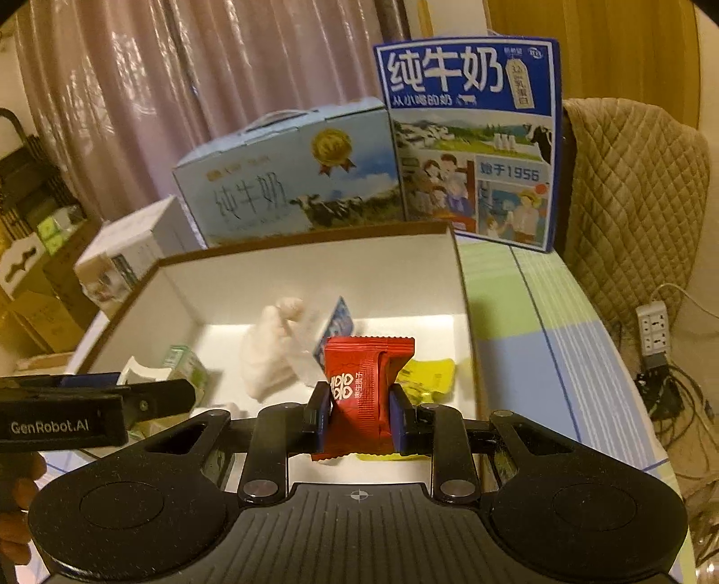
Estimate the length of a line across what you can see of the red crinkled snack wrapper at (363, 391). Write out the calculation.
True span ≈ 5.1 cm
Opposite edges: (357, 452), (370, 337)
Span in pixels = sqrt((370 - 357)^2 + (452 - 337)^2) = 116 px
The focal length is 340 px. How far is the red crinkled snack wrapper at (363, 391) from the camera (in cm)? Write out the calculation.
Distance = focal length * true span / span in pixels = 340 * 5.1 / 116 = 14.9 cm
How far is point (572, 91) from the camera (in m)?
0.360
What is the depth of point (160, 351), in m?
0.354
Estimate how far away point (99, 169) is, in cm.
113.5
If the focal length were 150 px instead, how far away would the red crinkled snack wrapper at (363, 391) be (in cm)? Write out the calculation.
Distance = focal length * true span / span in pixels = 150 * 5.1 / 116 = 6.6 cm
